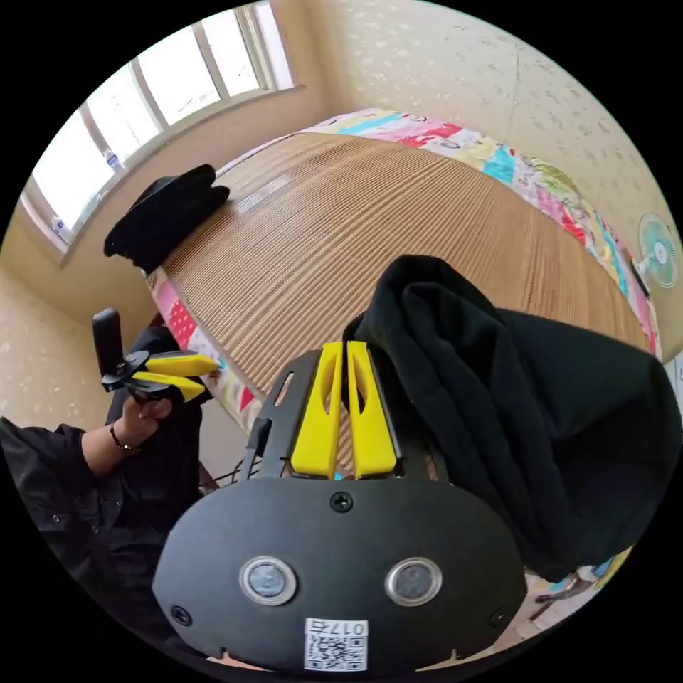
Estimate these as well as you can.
Find the depth of pixel <215, 299>. Report lengths in meters. Answer: 0.32 meters
Find the depth of pixel <474, 191>. Report lengths in meters. Answer: 0.36 meters
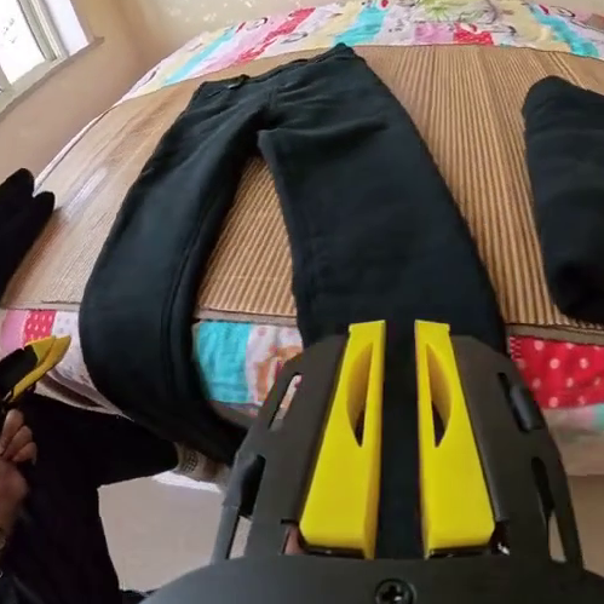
Find the depth of pixel <332, 213>. Report lengths in meters. Answer: 0.38 meters
Find the depth of pixel <334, 136>. Report lengths in meters. Answer: 0.47 meters
